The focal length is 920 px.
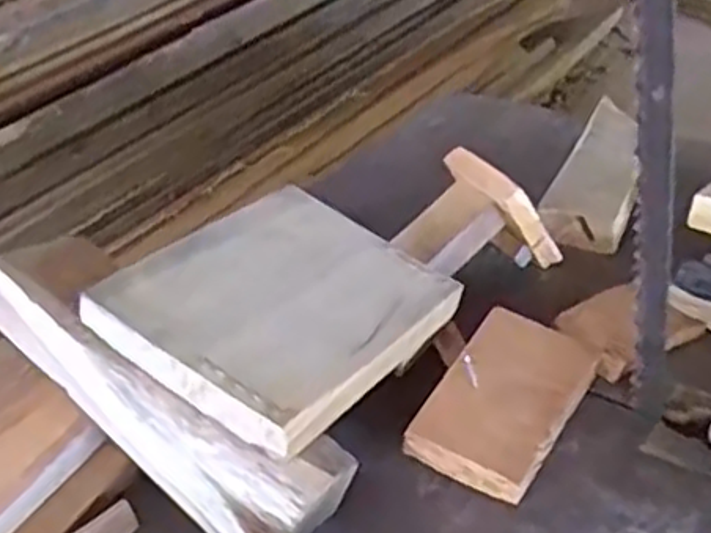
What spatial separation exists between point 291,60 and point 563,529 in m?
1.55

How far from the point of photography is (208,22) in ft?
5.49

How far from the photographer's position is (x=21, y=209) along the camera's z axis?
1.49 meters

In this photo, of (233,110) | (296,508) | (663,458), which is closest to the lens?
(296,508)

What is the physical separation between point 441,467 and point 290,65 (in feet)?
4.93

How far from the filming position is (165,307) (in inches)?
19.11

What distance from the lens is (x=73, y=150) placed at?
1555 millimetres

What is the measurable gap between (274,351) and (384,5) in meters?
1.78

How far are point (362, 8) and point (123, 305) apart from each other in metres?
1.71

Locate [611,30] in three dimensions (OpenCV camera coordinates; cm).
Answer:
(74.6, -68.9, 265.7)

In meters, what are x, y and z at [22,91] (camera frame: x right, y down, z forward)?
(-0.551, -0.289, 1.512)

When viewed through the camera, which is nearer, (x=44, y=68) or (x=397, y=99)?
(x=44, y=68)

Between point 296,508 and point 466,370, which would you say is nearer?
point 296,508

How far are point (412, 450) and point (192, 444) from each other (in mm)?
116

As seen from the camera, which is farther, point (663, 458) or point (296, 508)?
point (663, 458)

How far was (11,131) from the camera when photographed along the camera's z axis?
1480 mm

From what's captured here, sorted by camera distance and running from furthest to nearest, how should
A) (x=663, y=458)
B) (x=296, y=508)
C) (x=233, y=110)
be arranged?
(x=233, y=110) → (x=663, y=458) → (x=296, y=508)

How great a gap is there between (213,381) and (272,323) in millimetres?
58

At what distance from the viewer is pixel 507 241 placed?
25.04 inches

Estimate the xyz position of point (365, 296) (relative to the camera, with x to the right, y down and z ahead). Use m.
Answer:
(0.006, 0.017, 0.535)

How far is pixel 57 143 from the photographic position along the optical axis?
60.56 inches

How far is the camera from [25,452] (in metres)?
0.51

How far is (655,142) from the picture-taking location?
40.7 centimetres
